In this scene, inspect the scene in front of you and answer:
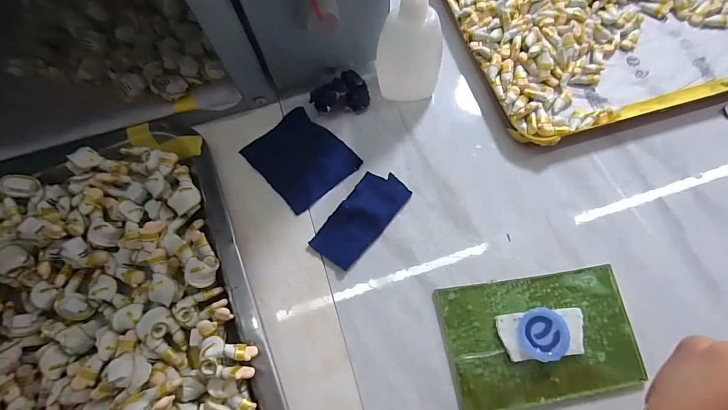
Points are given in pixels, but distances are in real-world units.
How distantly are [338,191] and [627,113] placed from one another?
20.9 centimetres

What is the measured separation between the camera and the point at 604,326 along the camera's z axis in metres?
0.20

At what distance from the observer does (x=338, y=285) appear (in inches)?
8.90

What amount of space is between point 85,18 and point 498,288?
334mm

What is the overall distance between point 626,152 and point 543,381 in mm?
162

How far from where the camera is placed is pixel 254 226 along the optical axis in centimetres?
23.9

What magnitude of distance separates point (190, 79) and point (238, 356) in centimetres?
18.4

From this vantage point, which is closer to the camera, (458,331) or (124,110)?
(458,331)

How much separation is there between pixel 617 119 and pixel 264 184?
249 millimetres

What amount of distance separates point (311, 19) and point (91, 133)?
16.8 cm

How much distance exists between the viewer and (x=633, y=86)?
256mm

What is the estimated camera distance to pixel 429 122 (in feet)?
0.86

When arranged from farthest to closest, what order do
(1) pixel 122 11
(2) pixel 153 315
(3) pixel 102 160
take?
(1) pixel 122 11
(3) pixel 102 160
(2) pixel 153 315

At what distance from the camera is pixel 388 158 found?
25.3 centimetres

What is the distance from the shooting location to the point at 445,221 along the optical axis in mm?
234

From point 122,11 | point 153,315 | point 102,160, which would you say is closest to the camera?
point 153,315

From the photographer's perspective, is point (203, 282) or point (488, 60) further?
point (488, 60)

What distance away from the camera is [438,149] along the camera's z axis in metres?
0.25

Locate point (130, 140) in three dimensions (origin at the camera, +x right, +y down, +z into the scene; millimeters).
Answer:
(-161, -44, 252)

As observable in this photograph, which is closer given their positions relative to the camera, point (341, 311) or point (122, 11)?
point (341, 311)

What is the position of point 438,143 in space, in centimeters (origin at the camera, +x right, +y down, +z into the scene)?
(5.2, -4.4, 25.3)

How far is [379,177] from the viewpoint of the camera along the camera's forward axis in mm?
248

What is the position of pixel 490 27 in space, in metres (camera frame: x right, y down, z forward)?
(0.095, -0.133, 0.268)
